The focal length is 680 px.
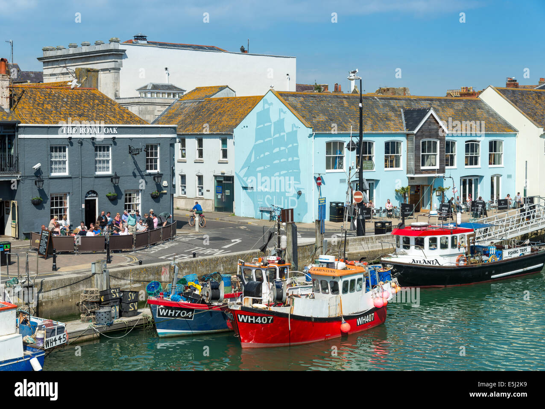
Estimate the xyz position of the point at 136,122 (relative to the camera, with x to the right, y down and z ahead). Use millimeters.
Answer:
(-7706, -4660, 38449)

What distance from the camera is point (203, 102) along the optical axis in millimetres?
55486

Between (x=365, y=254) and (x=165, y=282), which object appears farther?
(x=365, y=254)

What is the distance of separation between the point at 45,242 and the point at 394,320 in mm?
15259

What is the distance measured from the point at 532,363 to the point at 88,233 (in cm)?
2018

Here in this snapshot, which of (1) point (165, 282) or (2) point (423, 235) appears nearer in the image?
(1) point (165, 282)

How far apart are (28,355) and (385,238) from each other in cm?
2154

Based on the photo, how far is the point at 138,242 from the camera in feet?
107

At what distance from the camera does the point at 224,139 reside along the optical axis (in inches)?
1919

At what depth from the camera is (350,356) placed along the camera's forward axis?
22.9 meters

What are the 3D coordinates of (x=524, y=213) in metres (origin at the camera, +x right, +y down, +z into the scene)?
(14.41, 0.49, 38.72)

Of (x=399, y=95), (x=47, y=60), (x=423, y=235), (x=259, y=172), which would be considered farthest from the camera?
(x=47, y=60)

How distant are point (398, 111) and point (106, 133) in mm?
21804

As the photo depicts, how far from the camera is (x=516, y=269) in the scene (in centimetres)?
3509

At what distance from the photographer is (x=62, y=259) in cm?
2970

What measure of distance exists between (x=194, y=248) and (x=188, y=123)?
21222 mm

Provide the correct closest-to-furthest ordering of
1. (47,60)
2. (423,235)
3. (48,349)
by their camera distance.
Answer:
(48,349) < (423,235) < (47,60)

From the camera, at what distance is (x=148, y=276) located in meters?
26.9

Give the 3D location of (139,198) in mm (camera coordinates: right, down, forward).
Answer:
(-7548, -338, 38262)

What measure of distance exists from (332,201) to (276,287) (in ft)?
65.3

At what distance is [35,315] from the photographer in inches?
928

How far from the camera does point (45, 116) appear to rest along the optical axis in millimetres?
35158

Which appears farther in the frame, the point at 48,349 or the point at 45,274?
the point at 45,274
